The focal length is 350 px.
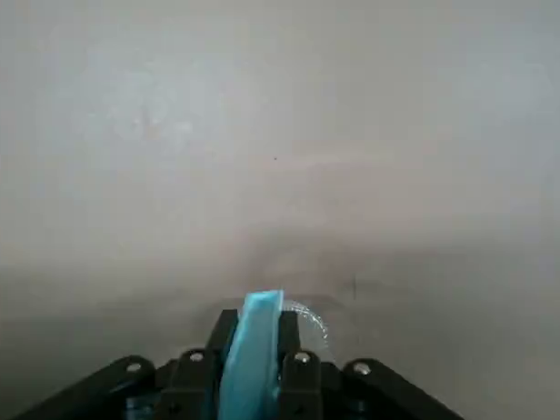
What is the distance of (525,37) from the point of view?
266 mm

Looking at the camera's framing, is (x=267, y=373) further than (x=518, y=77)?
No

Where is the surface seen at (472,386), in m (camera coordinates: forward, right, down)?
(0.290, 0.161, 0.148)

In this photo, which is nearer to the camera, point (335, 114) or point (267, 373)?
point (267, 373)

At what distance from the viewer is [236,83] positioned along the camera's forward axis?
10.72 inches

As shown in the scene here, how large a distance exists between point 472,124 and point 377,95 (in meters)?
0.076

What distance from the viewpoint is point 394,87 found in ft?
0.887

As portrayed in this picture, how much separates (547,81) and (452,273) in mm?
162

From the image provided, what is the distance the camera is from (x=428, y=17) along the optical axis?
26.6 cm

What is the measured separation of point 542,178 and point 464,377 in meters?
0.173

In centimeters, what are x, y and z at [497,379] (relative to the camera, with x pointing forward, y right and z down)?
(28.9, 18.2, 14.2)

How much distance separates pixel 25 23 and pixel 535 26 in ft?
1.267

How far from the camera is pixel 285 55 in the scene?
0.270m

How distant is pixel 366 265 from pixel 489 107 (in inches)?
6.05

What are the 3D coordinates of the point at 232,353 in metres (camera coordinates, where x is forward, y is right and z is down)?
(0.132, -0.018, 0.054)

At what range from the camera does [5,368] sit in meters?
0.295

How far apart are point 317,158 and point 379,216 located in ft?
0.220

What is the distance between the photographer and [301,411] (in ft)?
0.253

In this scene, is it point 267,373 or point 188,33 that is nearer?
point 267,373

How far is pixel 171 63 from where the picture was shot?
0.272 metres

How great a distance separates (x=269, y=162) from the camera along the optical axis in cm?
27.7
